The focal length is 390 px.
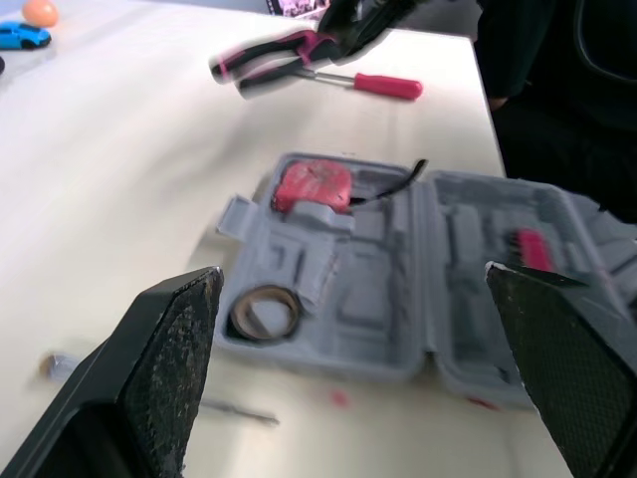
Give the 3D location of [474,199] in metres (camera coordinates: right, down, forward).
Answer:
(0.131, -0.030, 0.333)

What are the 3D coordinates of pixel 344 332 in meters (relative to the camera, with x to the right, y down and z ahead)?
(0.015, 0.058, 0.235)

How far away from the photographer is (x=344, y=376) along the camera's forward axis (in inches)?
8.77

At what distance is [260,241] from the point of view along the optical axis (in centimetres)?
28.5

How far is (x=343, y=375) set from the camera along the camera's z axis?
8.68 inches

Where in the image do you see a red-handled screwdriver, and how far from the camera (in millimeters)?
[383,87], 493 millimeters

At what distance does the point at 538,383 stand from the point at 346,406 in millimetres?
149

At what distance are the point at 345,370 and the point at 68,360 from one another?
0.158 m

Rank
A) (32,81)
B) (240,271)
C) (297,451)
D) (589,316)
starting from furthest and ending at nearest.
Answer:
1. (32,81)
2. (240,271)
3. (297,451)
4. (589,316)

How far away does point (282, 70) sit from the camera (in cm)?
31.6

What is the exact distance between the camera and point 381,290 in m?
0.259

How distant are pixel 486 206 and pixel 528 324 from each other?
26.4 cm

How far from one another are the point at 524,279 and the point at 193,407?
75 millimetres

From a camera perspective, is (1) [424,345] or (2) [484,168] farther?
(2) [484,168]

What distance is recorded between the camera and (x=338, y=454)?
194 mm

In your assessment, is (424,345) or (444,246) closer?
(424,345)

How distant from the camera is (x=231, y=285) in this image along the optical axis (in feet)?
0.828

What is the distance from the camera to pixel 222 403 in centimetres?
21.0

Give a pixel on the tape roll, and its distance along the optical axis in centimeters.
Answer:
(264,312), 24.1 centimeters
